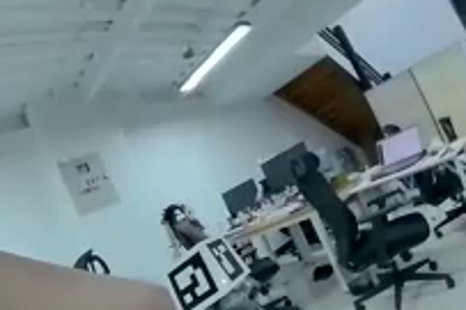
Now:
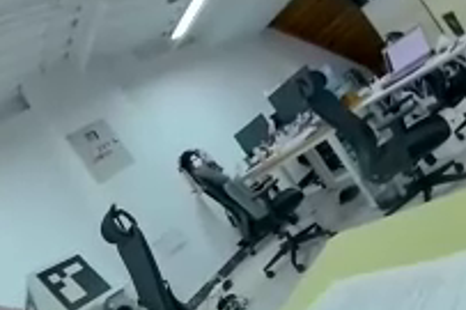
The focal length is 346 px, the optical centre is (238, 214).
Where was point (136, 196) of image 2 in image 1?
[115, 238]
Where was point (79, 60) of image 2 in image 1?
[87, 93]
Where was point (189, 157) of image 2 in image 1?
[173, 211]
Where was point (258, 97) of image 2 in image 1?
[251, 162]
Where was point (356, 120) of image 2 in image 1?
[341, 205]
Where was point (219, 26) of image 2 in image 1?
[227, 87]
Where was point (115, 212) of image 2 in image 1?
[90, 257]
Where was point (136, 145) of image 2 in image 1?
[124, 186]
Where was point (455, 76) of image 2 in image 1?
[442, 178]
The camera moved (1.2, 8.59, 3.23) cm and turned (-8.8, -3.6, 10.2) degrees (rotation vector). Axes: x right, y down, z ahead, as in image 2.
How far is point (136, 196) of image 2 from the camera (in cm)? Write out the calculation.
Same point in image 1: (115, 238)
Lens distortion: small
With the camera's turn undone = (115, 238) rotated by (8.8, 3.6, -10.2) degrees = (141, 204)
Disparity in y = 204 - 196 = 8 px, too small to triangulate
Estimated depth ~ 353.3 cm
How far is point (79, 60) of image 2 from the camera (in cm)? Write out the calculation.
Same point in image 1: (87, 93)
Lens distortion: too large to triangulate
Estimated depth ~ 333.5 cm
